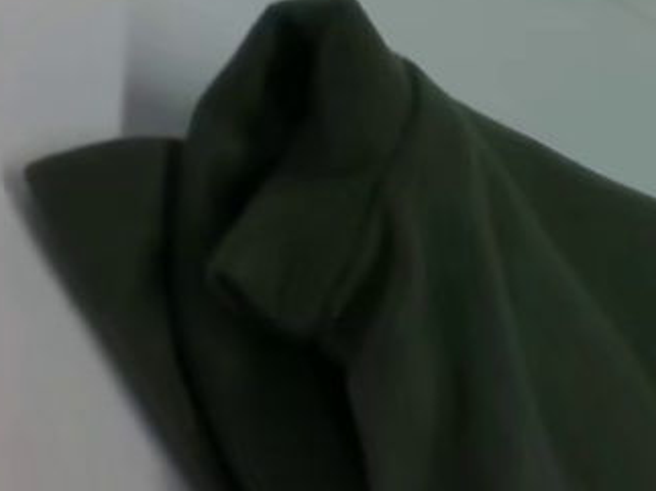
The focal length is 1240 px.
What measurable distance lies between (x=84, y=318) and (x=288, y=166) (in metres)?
0.047

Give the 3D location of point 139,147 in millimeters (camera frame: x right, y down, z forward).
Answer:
(-34, -18, 223)

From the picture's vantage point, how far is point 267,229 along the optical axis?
0.715ft

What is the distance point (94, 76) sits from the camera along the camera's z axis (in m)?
0.230

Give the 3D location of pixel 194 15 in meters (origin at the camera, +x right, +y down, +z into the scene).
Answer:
(-0.028, -0.048, 0.257)

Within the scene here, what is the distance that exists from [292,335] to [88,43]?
69 millimetres

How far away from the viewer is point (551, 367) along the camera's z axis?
0.851 ft

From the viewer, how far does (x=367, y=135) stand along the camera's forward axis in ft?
0.756

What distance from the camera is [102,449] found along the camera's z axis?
0.193 meters

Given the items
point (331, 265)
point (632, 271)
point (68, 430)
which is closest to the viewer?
point (68, 430)

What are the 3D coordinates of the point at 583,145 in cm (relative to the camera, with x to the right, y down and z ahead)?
(6.9, -2.7, 33.2)

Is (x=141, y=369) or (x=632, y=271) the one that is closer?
(x=141, y=369)

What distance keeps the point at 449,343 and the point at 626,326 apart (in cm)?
8.8

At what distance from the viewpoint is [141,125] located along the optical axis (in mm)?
231

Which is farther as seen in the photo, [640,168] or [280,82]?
[640,168]

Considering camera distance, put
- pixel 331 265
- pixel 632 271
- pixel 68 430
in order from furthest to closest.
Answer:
pixel 632 271
pixel 331 265
pixel 68 430

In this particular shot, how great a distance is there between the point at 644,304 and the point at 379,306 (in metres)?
0.109

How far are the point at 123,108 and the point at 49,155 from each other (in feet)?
0.074

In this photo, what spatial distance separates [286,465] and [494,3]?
0.586 feet

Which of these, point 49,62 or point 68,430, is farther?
point 49,62

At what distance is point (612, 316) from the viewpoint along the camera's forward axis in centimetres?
29.1

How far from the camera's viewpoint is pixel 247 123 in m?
0.228

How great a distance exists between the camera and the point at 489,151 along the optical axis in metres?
0.281
